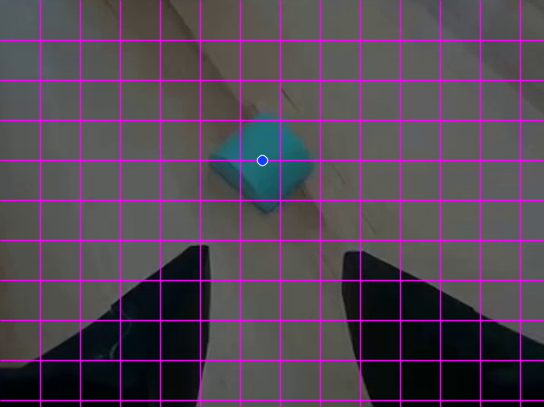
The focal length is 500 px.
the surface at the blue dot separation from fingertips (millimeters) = 95
